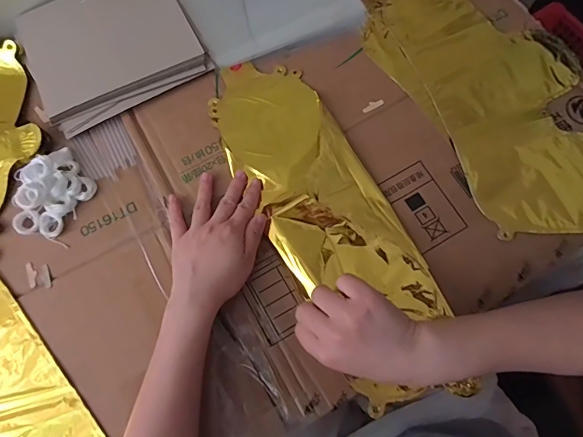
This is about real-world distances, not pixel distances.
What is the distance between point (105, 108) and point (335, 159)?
281 mm

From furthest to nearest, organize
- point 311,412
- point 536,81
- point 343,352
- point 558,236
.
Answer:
point 536,81
point 558,236
point 311,412
point 343,352

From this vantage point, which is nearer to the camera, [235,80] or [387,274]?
[387,274]

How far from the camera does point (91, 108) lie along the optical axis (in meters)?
0.465

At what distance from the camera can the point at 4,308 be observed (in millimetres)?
402

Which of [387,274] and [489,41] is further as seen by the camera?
[489,41]

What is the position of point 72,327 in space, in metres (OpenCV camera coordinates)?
(-0.222, 0.110, 0.398)

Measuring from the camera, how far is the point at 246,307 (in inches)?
15.95

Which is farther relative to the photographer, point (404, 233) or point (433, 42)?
point (433, 42)

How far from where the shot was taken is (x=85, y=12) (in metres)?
0.513

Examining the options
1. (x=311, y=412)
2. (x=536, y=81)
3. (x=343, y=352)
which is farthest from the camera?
(x=536, y=81)

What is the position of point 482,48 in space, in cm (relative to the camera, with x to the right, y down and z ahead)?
(23.3, -20.8, 48.0)

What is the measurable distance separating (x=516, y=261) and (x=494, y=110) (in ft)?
0.592

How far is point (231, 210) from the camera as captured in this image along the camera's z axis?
411 mm

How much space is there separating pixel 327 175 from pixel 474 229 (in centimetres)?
17.0

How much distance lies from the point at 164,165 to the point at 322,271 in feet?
0.710

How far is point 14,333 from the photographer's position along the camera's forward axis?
39.5 centimetres

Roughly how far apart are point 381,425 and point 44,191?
1.586ft

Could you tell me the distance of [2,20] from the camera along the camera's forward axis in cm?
55.6

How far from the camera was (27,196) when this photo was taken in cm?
41.7

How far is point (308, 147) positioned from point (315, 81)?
9.4 centimetres

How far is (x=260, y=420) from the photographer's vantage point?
0.381 m

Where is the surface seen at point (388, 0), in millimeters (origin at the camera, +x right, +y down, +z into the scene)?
(128, -288, 518)
